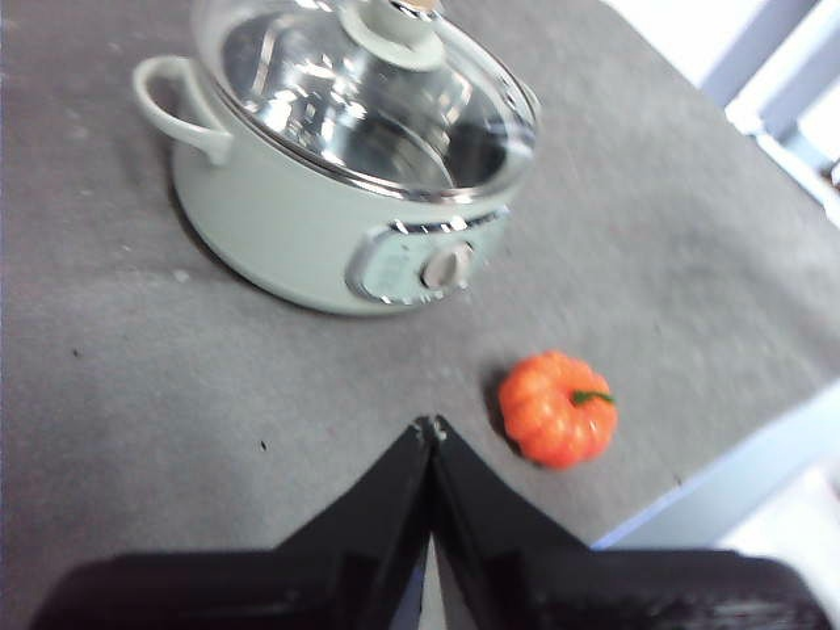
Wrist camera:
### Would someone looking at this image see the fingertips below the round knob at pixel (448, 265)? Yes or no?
yes

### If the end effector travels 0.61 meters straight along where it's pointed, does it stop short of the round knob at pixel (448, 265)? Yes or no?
no

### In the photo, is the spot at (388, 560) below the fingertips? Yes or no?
yes

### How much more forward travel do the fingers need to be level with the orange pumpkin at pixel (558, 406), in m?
0.243

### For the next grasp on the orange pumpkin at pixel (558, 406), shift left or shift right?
right

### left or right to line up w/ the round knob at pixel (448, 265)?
right

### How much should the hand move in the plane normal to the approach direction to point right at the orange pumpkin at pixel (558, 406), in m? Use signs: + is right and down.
0.088, 0.128

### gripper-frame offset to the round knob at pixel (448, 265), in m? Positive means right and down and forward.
0.012, 0.035, 0.263

